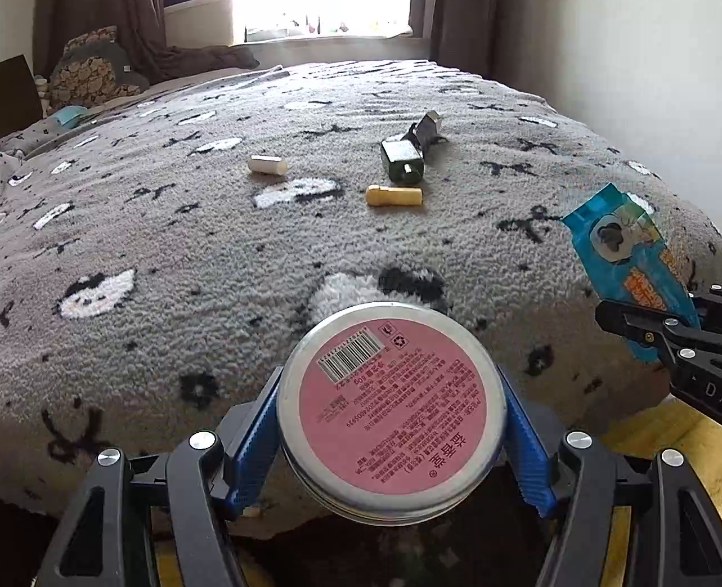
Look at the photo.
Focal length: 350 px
Question: Which is closer: the bed at 166,259, pixel 475,96?
Answer: bed at 166,259

Question: Which is closer: pixel 426,183, the round metal tin at 391,416?
Answer: round metal tin at 391,416

Question: Which is closer: pixel 351,427, pixel 229,363?
Answer: pixel 351,427

Question: Which is closer: pixel 251,352, pixel 347,122?
Answer: pixel 251,352

